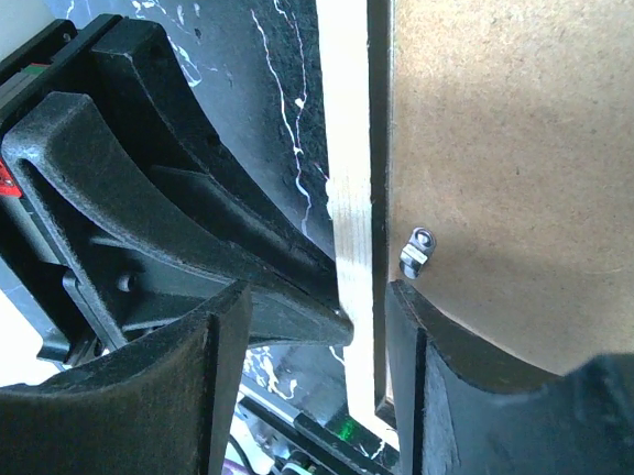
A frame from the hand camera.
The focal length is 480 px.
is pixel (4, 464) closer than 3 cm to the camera No
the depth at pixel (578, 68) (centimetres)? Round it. Around 9 cm
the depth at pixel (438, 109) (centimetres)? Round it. Around 12 cm
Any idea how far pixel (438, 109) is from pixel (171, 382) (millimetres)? Around 90 mm
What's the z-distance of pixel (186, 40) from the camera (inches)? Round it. Around 7 in
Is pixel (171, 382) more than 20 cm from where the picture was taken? No
